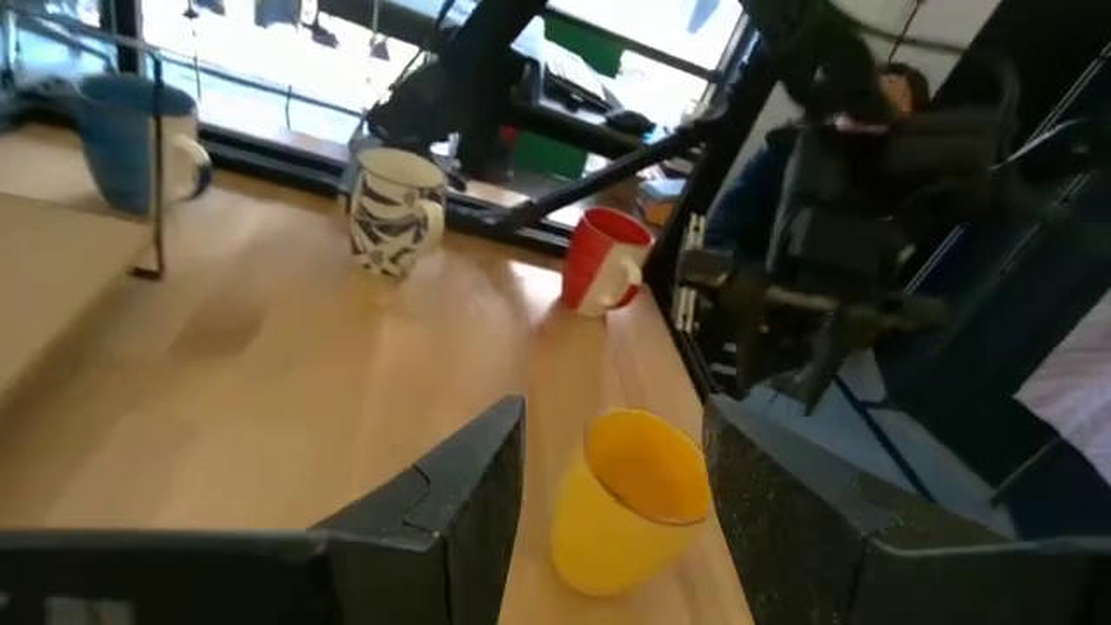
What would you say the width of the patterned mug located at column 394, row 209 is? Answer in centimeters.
9.2 centimeters
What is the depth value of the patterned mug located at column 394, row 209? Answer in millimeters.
520 millimeters
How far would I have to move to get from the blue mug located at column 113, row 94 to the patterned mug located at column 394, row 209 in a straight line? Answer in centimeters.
25.3 centimeters
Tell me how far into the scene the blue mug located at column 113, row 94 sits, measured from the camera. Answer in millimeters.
479 millimeters
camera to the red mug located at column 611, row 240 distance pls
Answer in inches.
23.0 inches
